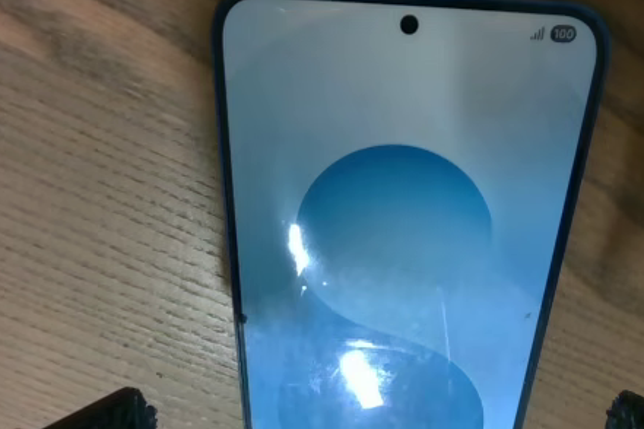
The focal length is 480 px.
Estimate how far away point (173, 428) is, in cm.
14.4
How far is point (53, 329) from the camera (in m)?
0.130
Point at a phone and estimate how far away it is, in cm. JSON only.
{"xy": [409, 101], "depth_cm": 9.3}
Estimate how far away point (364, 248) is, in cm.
10.7
